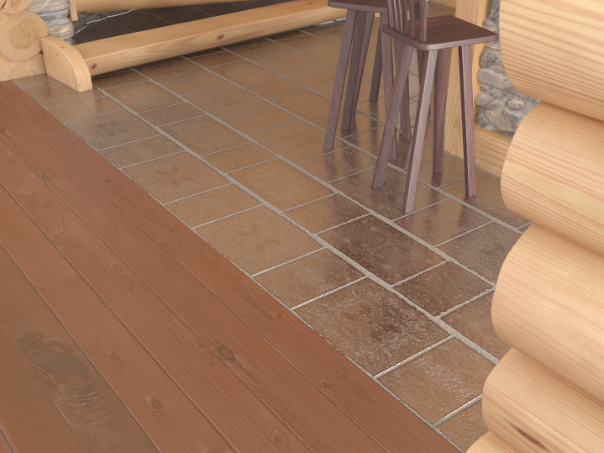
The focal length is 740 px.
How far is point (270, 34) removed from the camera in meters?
6.46

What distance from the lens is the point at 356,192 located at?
392 cm

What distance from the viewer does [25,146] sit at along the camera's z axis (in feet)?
14.6

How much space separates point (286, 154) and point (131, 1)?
237 centimetres

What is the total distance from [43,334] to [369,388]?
50.3 inches

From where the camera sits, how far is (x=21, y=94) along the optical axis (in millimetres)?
5197

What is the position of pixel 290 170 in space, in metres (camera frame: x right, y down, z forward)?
(-0.06, -0.31, 4.16)

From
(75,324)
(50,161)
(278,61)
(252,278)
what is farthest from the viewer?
(278,61)

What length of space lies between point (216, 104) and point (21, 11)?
4.96ft

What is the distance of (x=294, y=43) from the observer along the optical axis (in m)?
6.25

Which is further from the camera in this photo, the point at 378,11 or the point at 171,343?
the point at 378,11

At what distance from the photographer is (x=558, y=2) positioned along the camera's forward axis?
1.51 m

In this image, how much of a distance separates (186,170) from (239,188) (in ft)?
1.25

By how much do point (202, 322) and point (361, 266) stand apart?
2.53 feet

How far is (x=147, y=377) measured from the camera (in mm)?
2691

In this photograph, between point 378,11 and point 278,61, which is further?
point 278,61

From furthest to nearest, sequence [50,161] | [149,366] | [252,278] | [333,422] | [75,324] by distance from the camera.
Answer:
1. [50,161]
2. [252,278]
3. [75,324]
4. [149,366]
5. [333,422]

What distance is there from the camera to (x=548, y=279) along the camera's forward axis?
5.92 feet

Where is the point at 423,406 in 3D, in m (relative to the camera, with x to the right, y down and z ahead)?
(0.42, 0.62, 2.54)

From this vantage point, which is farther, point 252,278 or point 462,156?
point 462,156

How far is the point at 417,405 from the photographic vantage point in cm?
255

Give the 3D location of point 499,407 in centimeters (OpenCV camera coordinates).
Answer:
(56, 51, 208)

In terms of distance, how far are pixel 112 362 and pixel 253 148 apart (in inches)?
77.1
